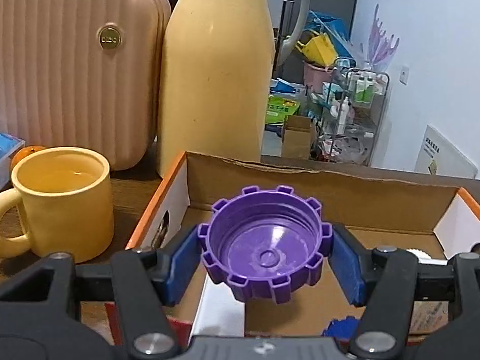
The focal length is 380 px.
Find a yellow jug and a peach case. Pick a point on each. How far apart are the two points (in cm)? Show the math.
Yellow jug: pixel (217, 56), depth ≈ 40.9 cm
Peach case: pixel (55, 76), depth ≈ 39.7 cm
Gap in the image plane ≈ 19.7 cm
Depth gap = 40.9 - 39.7 = 1.2 cm
Distance = √(gap in the image plane² + depth gap²) = √(19.7² + 1.2²) = 19.7 cm
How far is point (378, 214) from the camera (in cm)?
42.3
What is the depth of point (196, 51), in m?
0.408
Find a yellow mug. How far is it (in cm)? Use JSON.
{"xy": [58, 203], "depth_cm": 27.4}
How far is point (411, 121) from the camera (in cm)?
168.3
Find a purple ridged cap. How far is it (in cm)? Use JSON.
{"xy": [265, 246], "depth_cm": 15.2}
